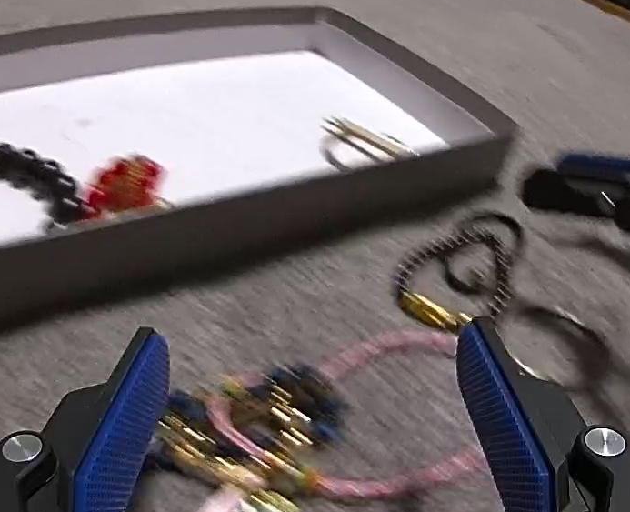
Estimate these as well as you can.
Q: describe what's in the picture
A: An open two-jaw gripper is over a grey fabric surface scattered with bracelets and other jewelry, next to a shallow grey box with a white bottom that holds a few more pieces.
Q: Is the separation between the grey tray at column 98, row 272 and the camera under 10 centimeters? (yes/no)
A: No
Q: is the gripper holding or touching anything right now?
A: The blue-padded jaws are open with nothing clearly gripped, though the right one overlaps the edge of a pink band in view.
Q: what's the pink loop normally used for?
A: worn on the wrist as jewelry
